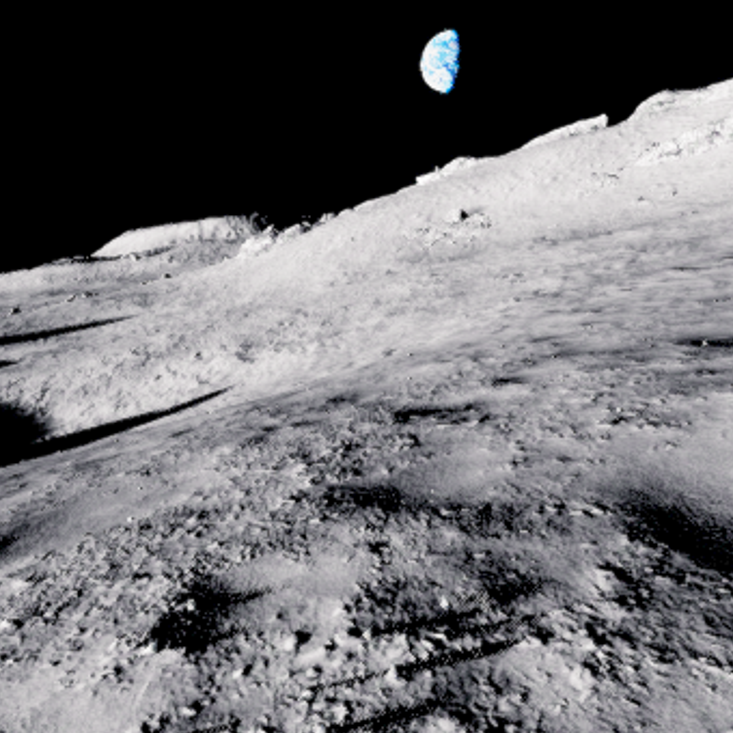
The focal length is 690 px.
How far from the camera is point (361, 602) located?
2.70 m

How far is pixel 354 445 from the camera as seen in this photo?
5.25m

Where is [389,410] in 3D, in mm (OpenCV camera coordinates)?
(245, 386, 6536)

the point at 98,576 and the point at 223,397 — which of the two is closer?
the point at 98,576

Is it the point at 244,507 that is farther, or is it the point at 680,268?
the point at 680,268

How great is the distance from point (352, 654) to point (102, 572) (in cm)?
191

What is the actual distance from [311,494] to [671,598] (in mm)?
2393

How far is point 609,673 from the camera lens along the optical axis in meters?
1.94

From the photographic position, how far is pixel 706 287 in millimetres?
11890

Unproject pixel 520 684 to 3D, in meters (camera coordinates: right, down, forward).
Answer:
(0.44, 0.88, 1.99)

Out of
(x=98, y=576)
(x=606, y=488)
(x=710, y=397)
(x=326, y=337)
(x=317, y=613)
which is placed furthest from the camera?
(x=326, y=337)

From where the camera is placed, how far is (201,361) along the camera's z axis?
43897mm

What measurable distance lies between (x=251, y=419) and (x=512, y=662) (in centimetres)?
635

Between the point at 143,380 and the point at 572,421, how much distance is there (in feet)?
136

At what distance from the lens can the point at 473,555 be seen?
2.87 meters

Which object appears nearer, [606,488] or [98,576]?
[606,488]

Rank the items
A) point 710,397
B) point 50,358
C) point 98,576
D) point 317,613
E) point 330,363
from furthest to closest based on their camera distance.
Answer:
point 50,358, point 330,363, point 710,397, point 98,576, point 317,613

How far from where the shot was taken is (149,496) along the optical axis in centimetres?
523

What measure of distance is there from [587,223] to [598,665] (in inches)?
2126

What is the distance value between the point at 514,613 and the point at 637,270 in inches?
910

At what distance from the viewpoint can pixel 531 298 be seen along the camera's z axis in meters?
25.3

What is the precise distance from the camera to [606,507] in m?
3.02

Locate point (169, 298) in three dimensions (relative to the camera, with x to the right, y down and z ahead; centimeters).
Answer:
(-2219, -828, 8344)
